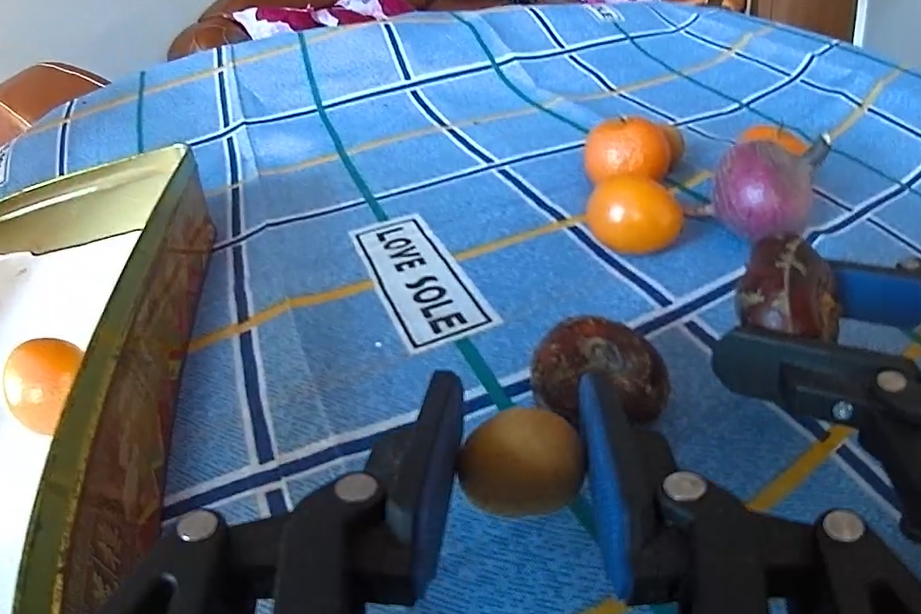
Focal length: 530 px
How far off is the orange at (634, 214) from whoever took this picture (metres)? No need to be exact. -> 0.22
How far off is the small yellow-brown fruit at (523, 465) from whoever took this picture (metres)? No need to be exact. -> 0.10
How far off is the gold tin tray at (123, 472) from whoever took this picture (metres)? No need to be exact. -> 0.11
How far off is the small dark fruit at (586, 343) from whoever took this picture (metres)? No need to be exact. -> 0.15
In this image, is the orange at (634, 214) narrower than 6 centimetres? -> yes
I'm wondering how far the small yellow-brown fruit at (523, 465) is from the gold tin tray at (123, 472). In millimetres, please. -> 114
